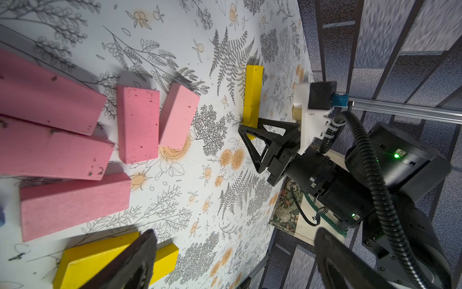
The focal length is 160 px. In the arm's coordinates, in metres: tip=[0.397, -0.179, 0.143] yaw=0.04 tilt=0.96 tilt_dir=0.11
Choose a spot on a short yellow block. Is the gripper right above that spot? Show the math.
Short yellow block: pixel (84, 260)
Where the gripper would land: (133, 169)
Gap right in the image ~ -0.055 m
Gap up in the image ~ -0.048 m
Image right, in the arm's axes = (cos(yaw), sin(yaw)) = (cos(0.04), sin(0.04)) = (0.999, 0.040)
Image up, in the arm's axes = (-sin(yaw), cos(yaw)) = (-0.040, 0.999)
Move = gap right * image right + gap up * image up = -0.055 * (0.999, 0.040) + (-0.048) * (-0.040, 0.999) = (-0.053, -0.050) m
New position = tip + move = (0.397, -0.179) + (-0.053, -0.050) = (0.344, -0.229) m
Length of the move = sqrt((-0.053)**2 + (-0.050)**2) = 0.073 m
Lined up (within 0.02 m)? 0.073 >= 0.02, so no
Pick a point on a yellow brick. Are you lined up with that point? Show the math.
Yellow brick: pixel (254, 71)
Where the gripper would land: (133, 169)
Gap right in the image ~ 0.188 m
Gap up in the image ~ 0.079 m
Image right, in the arm's axes = (cos(yaw), sin(yaw)) = (cos(0.04), sin(0.04)) = (0.999, 0.040)
Image up, in the arm's axes = (-sin(yaw), cos(yaw)) = (-0.040, 0.999)
Move = gap right * image right + gap up * image up = 0.188 * (0.999, 0.040) + 0.079 * (-0.040, 0.999) = (0.185, 0.086) m
New position = tip + move = (0.397, -0.179) + (0.185, 0.086) = (0.582, -0.093) m
Length of the move = sqrt(0.185**2 + 0.086**2) = 0.204 m
Lined up (within 0.02 m)? 0.204 >= 0.02, so no
